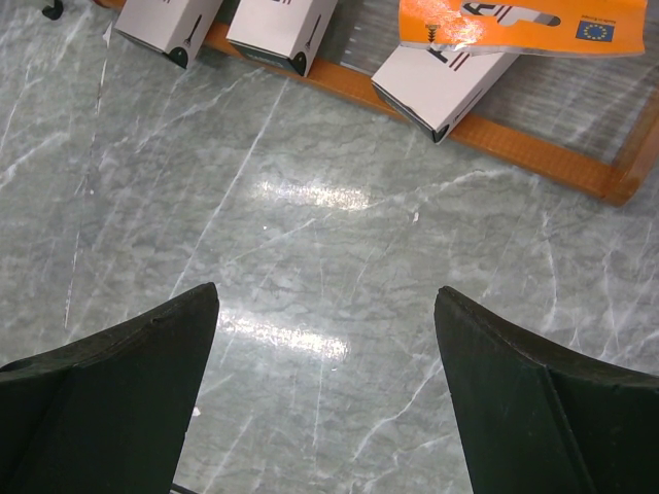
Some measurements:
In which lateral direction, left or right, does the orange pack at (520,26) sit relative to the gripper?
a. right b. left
a
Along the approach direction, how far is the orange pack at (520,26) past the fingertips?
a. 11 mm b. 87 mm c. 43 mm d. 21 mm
c
